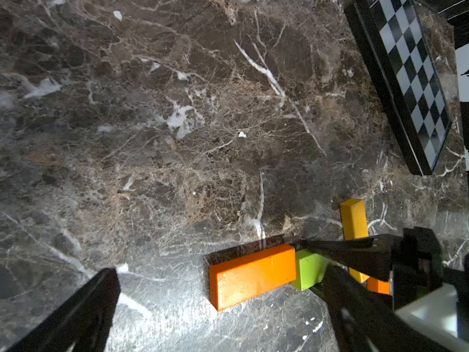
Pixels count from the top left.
Measured from the fingertips, the orange bar at [252, 275] is 0.11 m away.
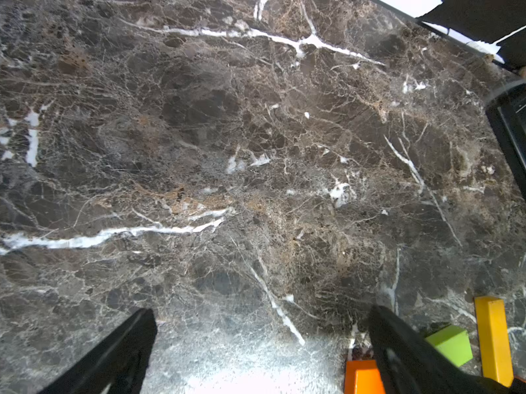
Measured from the fingertips, the shorter green block at [451, 341] is 0.27 m away.
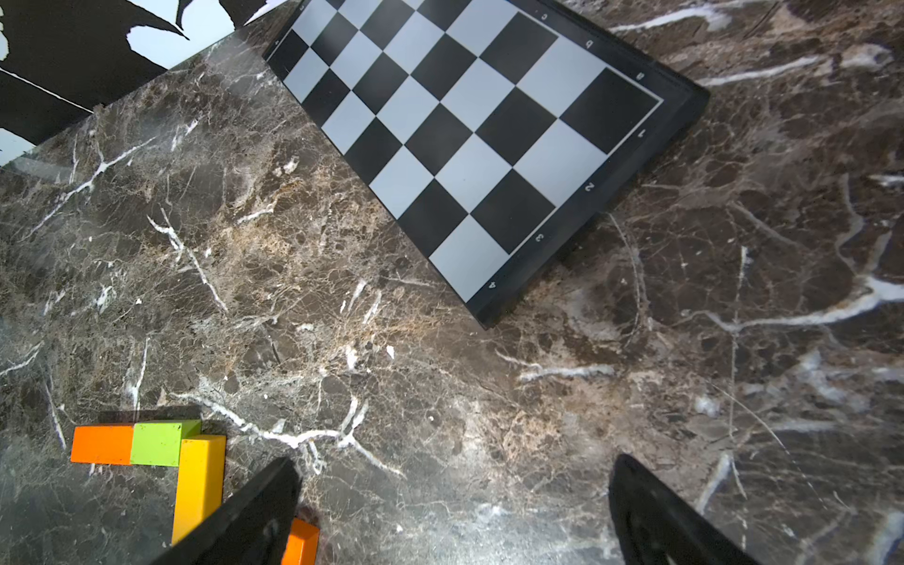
Measured from the fingertips, the orange block at [101, 444] is 0.36 m away.
